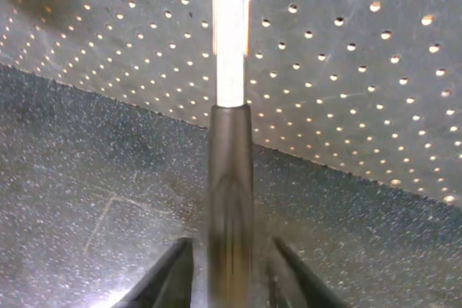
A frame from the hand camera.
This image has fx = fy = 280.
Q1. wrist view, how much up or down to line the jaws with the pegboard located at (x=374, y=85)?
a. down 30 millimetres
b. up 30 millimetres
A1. b

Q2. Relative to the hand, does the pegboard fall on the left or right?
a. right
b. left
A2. a

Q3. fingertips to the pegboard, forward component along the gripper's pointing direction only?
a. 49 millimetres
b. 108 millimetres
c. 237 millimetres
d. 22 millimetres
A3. b

